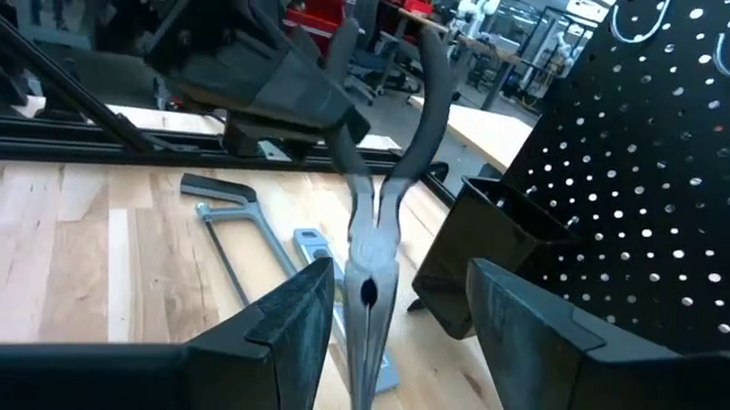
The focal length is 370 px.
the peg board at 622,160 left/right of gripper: right
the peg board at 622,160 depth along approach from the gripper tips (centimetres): 21.1
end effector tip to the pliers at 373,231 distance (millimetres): 22
